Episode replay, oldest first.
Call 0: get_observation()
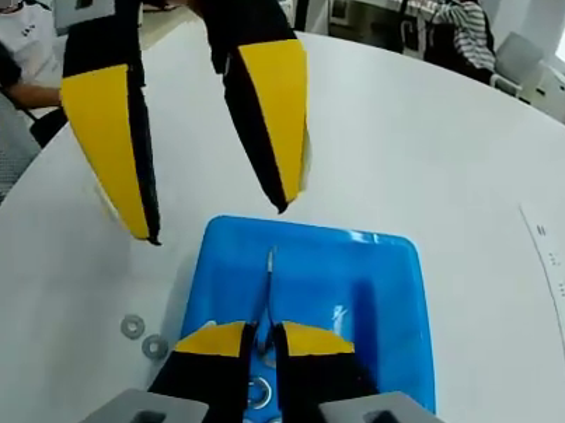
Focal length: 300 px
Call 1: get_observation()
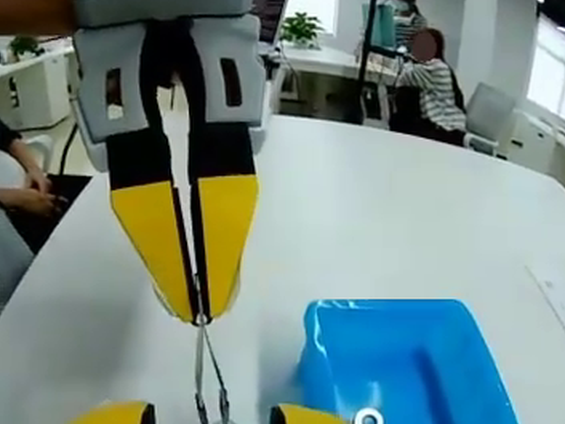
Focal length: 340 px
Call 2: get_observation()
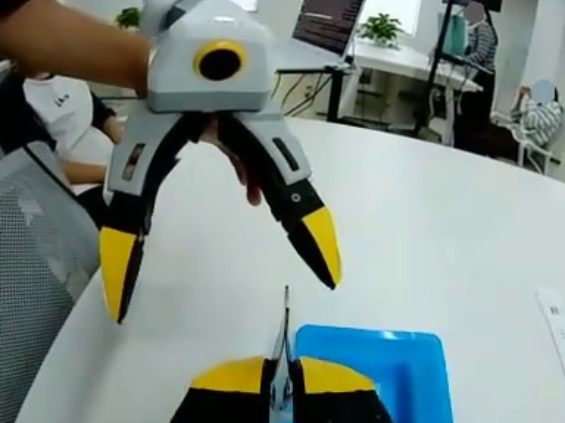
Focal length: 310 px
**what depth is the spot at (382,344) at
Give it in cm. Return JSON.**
{"value_cm": 22.8}

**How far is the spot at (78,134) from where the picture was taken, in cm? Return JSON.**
{"value_cm": 75.7}

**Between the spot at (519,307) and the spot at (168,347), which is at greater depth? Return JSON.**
{"value": "spot at (519,307)"}

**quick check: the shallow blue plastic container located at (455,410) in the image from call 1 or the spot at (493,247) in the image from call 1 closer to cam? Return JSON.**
{"value": "shallow blue plastic container located at (455,410) in the image from call 1"}

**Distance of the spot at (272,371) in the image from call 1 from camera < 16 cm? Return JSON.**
{"value": false}

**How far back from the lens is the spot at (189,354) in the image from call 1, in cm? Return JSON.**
{"value_cm": 20.4}

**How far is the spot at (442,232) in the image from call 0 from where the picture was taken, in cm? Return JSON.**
{"value_cm": 24.6}

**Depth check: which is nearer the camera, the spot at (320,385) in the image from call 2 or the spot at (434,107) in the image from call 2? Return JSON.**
{"value": "spot at (320,385) in the image from call 2"}

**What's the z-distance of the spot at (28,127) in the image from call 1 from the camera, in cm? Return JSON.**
{"value_cm": 263.4}

